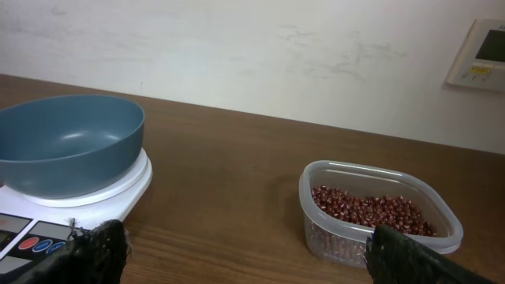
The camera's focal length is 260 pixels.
The vertical direction in the picture that takes the scale near column 35, row 217 to the bowl near column 71, row 135 is up.
Relative to the scale near column 35, row 217, the gripper is on the right.
to get centred horizontally in the frame, the red round button needs to go right.
